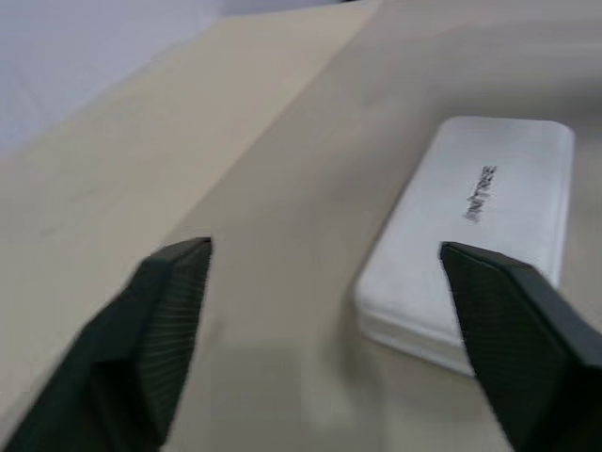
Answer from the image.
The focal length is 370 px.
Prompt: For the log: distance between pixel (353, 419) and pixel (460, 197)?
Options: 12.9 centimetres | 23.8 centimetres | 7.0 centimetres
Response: 12.9 centimetres

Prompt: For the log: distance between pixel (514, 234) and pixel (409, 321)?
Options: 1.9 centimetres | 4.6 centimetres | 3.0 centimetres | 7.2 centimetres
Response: 7.2 centimetres

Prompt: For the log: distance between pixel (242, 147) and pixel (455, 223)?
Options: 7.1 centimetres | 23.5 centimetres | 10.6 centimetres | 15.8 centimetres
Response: 23.5 centimetres

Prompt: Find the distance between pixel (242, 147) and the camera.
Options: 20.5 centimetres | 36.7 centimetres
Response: 36.7 centimetres

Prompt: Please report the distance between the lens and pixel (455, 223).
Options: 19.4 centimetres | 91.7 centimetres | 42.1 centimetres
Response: 19.4 centimetres

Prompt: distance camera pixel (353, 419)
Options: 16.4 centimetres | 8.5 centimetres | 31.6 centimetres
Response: 16.4 centimetres

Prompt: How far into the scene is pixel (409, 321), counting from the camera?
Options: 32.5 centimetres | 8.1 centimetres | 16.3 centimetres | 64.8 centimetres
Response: 16.3 centimetres

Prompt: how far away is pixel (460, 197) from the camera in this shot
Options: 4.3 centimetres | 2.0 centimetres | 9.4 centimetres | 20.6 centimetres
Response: 20.6 centimetres

